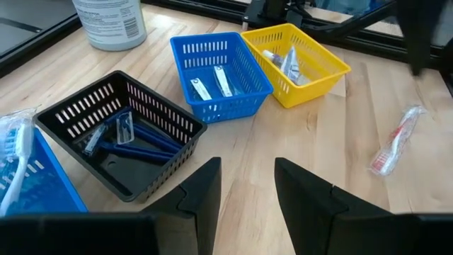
**How much farther forward along the gripper's axis is the blue tray seen at (49, 195) than the fingertips? Tell me briefly.**
Close to 9.8 cm.

**What's the forward offset of the black tray seen at (132, 177) from the fingertips along the tool axis? Tell me briefly.**
Roughly 13.2 cm.

**Figure out if the end effector must move up or down in its own image frame to point at the black tray seen at (132, 177). Tell me briefly.**
Looks like down.

**I'd like to know the vertical offset, gripper frame, from my fingers' line to the blue tray seen at (49, 195). Tell me briefly.**
Estimate: 8.8 cm down.

**The blue tray seen at (49, 195) sits on which side of the fingers, left or right? Tell me briefly.**
That's left.

**What left-right shift would put the TCP in line with the black tray seen at (132, 177)? Tell me briefly.**
Just about 12.1 cm left.

